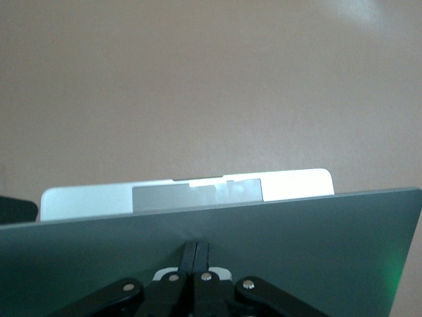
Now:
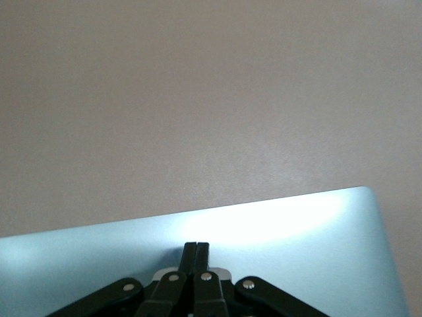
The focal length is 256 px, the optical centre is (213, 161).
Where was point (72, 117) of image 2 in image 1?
[107, 105]
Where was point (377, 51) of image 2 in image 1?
[348, 64]
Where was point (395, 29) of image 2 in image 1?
[365, 47]
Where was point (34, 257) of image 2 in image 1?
[79, 203]
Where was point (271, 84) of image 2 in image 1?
[260, 88]
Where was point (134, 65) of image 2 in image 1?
[154, 68]
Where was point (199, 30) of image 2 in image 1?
[205, 42]
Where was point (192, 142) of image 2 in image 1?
[196, 129]
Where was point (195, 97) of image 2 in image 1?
[199, 95]
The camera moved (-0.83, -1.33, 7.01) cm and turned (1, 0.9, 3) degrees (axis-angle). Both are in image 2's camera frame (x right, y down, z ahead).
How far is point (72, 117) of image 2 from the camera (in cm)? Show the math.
Match in image 1: (107, 105)
Lens distortion: small
Corrected for the turn = (107, 105) rotated by (-1, -0.9, -3) degrees = (100, 115)
Shift in x = 100 - 72 = 28 px
Pixels from centre = 100 - 213 = -113 px
Depth = (focal length · move right - pixels from centre · move ahead) / shift = (256 · (-0.83) - (-113) · 7.01) / 28 = (-212.48 - (-792.13)) / 28 = 579.65 / 28 = 20.7 cm
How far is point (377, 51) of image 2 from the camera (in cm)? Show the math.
Match in image 1: (348, 64)
Lens distortion: small
Corrected for the turn = (348, 64) rotated by (-1, -0.9, -3) degrees = (337, 63)
Shift in x = 337 - 377 = -40 px
Pixels from centre = 337 - 213 = 124 px
Depth = (focal length · move right - pixels from centre · move ahead) / shift = (256 · (-0.83) - 124 · 7.01) / (-40) = (-212.48 - 869.24) / (-40) = -1081.72 / (-40) = 27.0 cm
